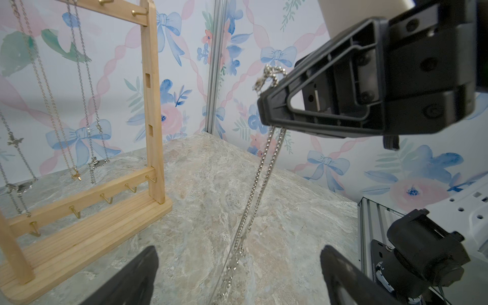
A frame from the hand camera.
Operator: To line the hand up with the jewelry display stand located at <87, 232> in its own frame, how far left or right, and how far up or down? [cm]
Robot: Left: 27.7 centimetres and down: 16.7 centimetres.
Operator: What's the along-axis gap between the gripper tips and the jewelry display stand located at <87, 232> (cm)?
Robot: 15.4 centimetres.
